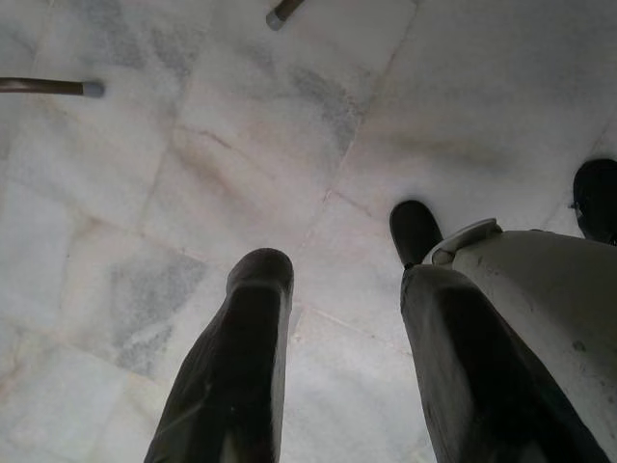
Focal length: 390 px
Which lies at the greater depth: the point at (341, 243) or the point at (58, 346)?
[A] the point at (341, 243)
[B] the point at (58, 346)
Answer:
[B] the point at (58, 346)
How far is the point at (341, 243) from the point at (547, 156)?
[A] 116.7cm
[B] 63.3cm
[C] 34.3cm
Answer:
[C] 34.3cm
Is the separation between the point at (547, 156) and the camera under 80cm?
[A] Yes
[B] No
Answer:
[A] Yes
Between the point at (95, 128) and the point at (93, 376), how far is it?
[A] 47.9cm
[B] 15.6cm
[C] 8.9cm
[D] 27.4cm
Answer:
[A] 47.9cm
